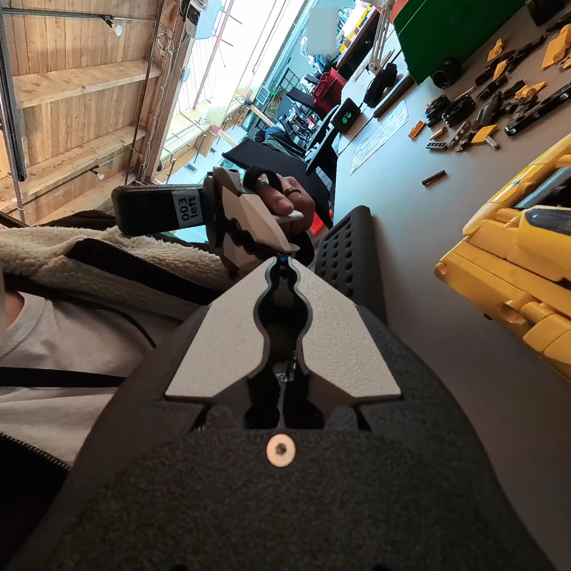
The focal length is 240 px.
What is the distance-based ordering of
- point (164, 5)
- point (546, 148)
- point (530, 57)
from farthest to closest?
point (164, 5) → point (530, 57) → point (546, 148)

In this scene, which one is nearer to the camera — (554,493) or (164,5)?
(554,493)

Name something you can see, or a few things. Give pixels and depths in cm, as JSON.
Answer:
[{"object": "car", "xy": [509, 262], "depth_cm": 11.3}, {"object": "small dark red rod", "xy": [434, 178], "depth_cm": 26.8}, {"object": "blue pin", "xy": [282, 259], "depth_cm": 13.3}, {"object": "table", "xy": [417, 231], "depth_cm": 25.0}, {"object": "green bin", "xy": [457, 34], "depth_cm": 33.8}]

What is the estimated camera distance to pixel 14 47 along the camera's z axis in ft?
7.91

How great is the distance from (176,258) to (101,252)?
0.08m

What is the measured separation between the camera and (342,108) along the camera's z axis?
2.365 feet

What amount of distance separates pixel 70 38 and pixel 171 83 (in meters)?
1.69

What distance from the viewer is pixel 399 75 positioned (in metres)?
0.61

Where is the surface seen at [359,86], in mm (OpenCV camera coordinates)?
(309, -824, 993)

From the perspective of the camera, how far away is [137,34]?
12.053 feet

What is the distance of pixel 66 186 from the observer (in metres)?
4.05

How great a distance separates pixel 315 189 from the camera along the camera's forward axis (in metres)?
1.17

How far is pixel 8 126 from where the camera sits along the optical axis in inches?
93.55

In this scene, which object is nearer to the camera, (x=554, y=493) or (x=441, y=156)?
(x=554, y=493)

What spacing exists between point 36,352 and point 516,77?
1.830 feet

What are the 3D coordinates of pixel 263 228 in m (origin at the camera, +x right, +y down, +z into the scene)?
(-0.015, -0.039, 0.163)

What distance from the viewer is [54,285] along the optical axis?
0.850 feet

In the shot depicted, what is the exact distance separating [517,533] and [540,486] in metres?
0.10
